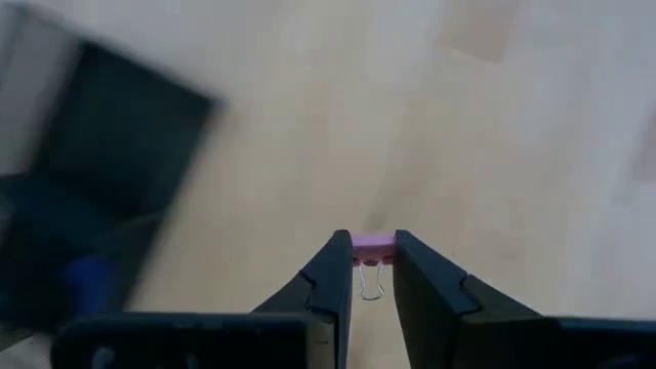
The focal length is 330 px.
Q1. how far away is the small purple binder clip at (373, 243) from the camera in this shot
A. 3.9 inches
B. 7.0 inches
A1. A

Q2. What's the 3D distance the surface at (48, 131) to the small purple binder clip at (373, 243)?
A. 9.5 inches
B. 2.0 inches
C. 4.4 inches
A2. A

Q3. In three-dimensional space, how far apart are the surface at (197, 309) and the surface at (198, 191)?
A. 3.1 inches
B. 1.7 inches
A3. A

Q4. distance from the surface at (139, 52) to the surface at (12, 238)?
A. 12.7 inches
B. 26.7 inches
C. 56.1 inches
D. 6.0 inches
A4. D

